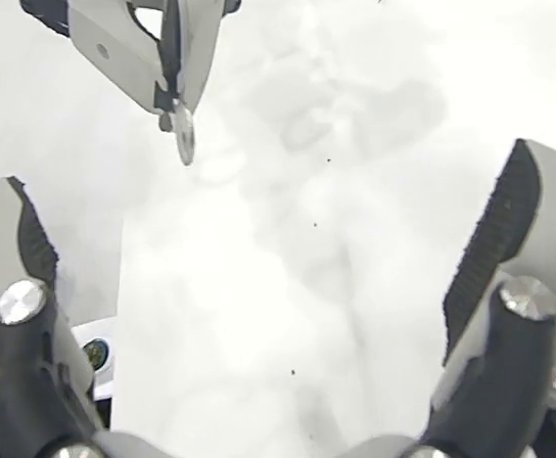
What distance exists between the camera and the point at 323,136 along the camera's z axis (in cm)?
32.8

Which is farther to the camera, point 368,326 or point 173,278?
point 173,278

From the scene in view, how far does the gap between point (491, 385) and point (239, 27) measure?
412mm

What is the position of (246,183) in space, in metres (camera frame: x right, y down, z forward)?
(-0.019, -0.033, 0.343)

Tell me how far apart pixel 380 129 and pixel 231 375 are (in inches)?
6.78

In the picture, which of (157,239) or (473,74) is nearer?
(473,74)

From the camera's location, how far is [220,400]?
0.949 ft

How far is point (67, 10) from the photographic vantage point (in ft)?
0.52

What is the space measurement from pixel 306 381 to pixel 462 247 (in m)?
0.10

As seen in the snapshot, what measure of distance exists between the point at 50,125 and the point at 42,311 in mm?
2252

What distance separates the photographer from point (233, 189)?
34.8 centimetres

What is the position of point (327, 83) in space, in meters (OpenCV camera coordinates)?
(0.039, -0.105, 0.345)

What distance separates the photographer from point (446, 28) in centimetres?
31.5

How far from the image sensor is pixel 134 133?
434 millimetres

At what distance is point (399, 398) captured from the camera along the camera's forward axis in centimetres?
24.4

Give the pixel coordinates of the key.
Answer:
[188, 140]

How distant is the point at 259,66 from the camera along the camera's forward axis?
390 millimetres

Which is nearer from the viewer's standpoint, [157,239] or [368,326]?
[368,326]
